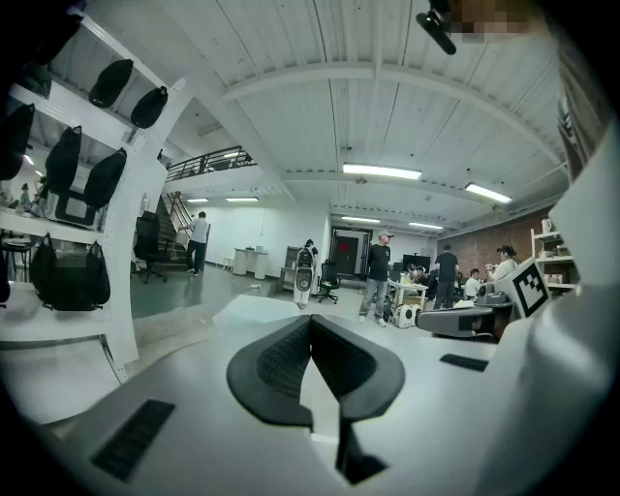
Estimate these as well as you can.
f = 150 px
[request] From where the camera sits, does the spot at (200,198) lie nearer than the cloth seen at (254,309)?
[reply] Nope.
